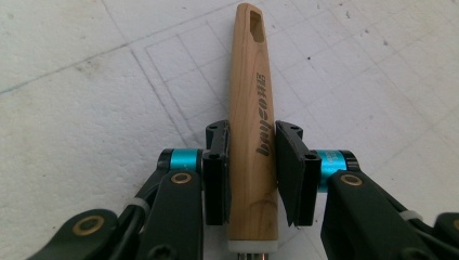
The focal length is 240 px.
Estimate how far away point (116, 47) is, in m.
0.127
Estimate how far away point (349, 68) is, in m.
0.142
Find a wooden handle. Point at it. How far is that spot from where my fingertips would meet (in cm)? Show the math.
Where the fingertips would meet: at (249, 145), depth ≈ 11.4 cm
Wooden handle: at (252, 225), depth ≈ 7.7 cm
Forward = object depth - fingertip depth = 7.7 - 11.4 = -3.7 cm
Right of the fingertips ≈ -0.2 cm
Down from the fingertips ≈ 2.4 cm
Straight-line distance = sqrt(forward^2 + right^2 + down^2) = sqrt((-3.7)^2 + (-0.2)^2 + 2.4^2) = 4.4 cm
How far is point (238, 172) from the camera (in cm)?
8.4
